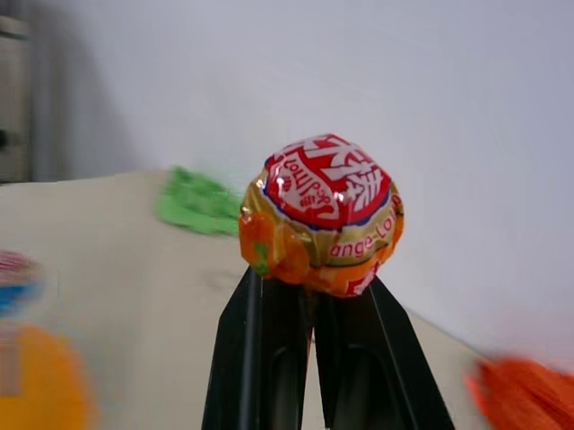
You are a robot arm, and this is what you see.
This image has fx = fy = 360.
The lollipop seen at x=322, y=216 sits 6.1cm from the camera.
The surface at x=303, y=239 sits 6.2cm from the camera.
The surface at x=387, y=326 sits 6.3cm from the camera.
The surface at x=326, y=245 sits 6.1cm from the camera.
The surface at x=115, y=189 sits 77.2cm from the camera.
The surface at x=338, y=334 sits 6.3cm from the camera.
